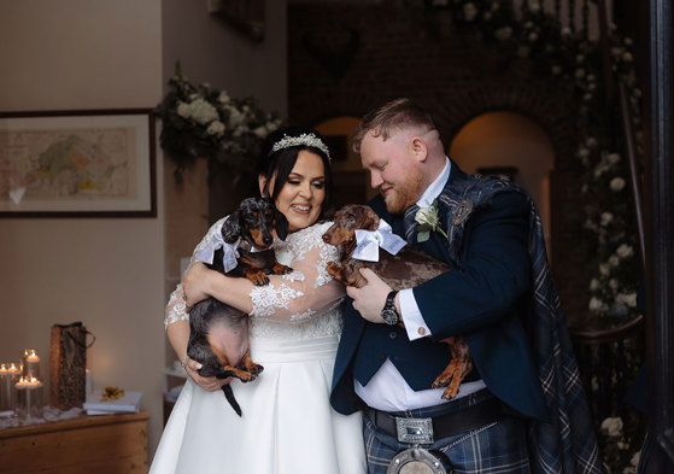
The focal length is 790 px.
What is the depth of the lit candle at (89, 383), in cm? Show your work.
Edge pixels: (88, 368), (88, 395)
Real size ≈ 14.8 cm
Size in the image = 395 − 368 = 27 px
Distance from the camera = focal length × real size / size in the image = 790 × 14.8 / 27 = 433.0 cm
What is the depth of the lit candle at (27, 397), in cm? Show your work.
Edge pixels: (27, 375), (30, 422)
Real size ≈ 23.4 cm
Size in the image = √((30 − 27)² + (422 − 375)²) = 47 px
Distance from the camera = focal length × real size / size in the image = 790 × 23.4 / 47 = 393.3 cm
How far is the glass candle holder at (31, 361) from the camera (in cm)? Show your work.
Edge pixels: (30, 348), (30, 377)
Real size ≈ 14.6 cm
Size in the image = 377 − 348 = 29 px
Distance from the camera = focal length × real size / size in the image = 790 × 14.6 / 29 = 397.7 cm
